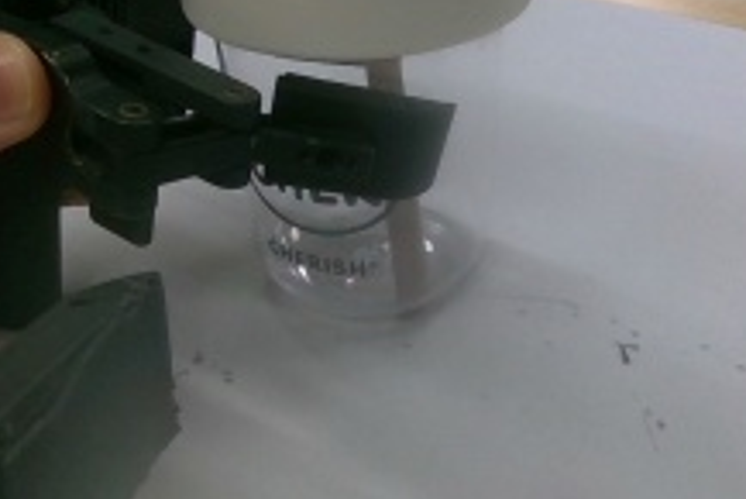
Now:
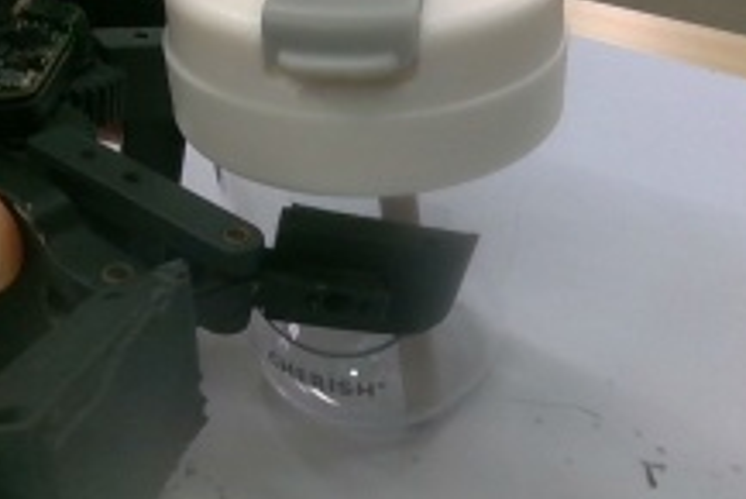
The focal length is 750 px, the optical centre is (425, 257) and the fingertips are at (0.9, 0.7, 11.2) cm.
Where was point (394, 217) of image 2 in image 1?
[380, 87]
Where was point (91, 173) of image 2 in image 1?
[108, 44]
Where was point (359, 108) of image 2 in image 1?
out of view
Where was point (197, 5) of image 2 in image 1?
out of view
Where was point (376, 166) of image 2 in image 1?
[360, 27]
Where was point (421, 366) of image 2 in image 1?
[410, 248]
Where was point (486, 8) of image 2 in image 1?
out of view
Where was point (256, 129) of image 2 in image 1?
out of view
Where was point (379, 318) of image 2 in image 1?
[366, 171]
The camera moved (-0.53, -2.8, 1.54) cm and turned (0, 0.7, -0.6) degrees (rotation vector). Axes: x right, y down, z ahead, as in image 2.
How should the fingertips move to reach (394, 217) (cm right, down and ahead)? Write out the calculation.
Match in image 1: (380, 87)
Lens distortion: small
Corrected for the turn = (380, 87) rotated by (0, -0.7, 0.6) degrees = (373, 86)
Parallax in y = 86 − 217 = -131 px
Pixels from centre = 86 − 257 = -171 px
Depth = (focal length × move down − pixels from centre × move ahead) ÷ parallax = (750 × (-2.8) − (-171) × 1.54) ÷ (-131) = (-2100 − (-263.34)) ÷ (-131) = -1836.66 ÷ (-131) = 14.0 cm
Right of the camera = (x − centre x) × depth ÷ focal length = (394 − 425) × 14.0 ÷ 750 = -0.6 cm
Down from the camera = (y − centre y) × depth ÷ focal length = (217 − 257) × 14.0 ÷ 750 = -0.7 cm
Offset = (right, down, depth) − fingertips = (-0.6, -0.7, 14.0) − (0.9, 0.7, 11.2) = (-1.5, -1.4, 2.8) cm
Between the fingers? no
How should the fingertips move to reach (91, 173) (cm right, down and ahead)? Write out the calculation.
Match in image 1: (108, 44)
Lens distortion: small
Corrected for the turn = (108, 44) rotated by (0, -0.7, 0.6) degrees = (99, 40)
Parallax in y = 40 − 173 = -133 px
Pixels from centre = 40 − 257 = -217 px
Depth = (focal length × move down − pixels from centre × move ahead) ÷ parallax = (750 × (-2.8) − (-217) × 1.54) ÷ (-133) = (-2100 − (-334.18)) ÷ (-133) = -1765.82 ÷ (-133) = 13.3 cm
Right of the camera = (x − centre x) × depth ÷ focal length = (91 − 425) × 13.3 ÷ 750 = -5.9 cm
Down from the camera = (y − centre y) × depth ÷ focal length = (173 − 257) × 13.3 ÷ 750 = -1.5 cm
Offset = (right, down, depth) − fingertips = (-5.9, -1.5, 13.3) − (0.9, 0.7, 11.2) = (-6.8, -2.2, 2.1) cm
Between the fingers? no
